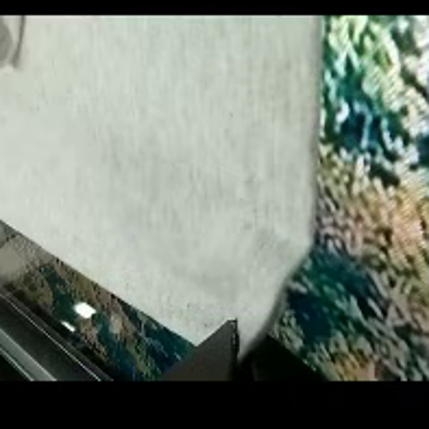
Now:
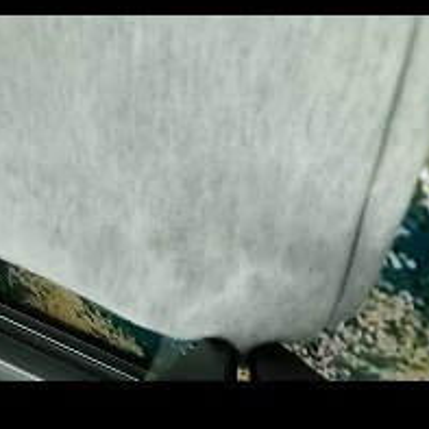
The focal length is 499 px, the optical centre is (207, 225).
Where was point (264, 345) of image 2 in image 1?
on the gripper
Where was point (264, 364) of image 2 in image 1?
on the gripper
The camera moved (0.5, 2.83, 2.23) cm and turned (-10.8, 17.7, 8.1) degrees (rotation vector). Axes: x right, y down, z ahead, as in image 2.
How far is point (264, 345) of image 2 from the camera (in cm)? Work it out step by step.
Same point in image 1: it moves with the camera, so can't triangulate
Depth by eye ≈ 16.5 cm
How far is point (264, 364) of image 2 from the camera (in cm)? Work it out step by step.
Same point in image 1: it moves with the camera, so can't triangulate
Depth by eye ≈ 14.9 cm
